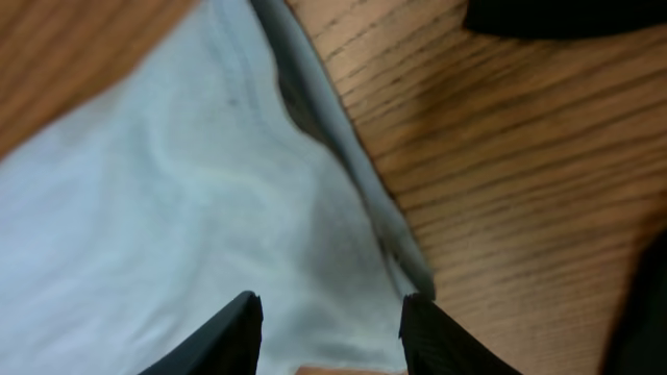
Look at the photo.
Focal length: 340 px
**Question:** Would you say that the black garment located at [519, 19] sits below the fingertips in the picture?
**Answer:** no

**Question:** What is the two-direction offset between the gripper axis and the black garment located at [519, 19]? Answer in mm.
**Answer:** right 62, then up 75

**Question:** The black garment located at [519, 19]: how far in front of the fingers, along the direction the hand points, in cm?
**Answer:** 5.3

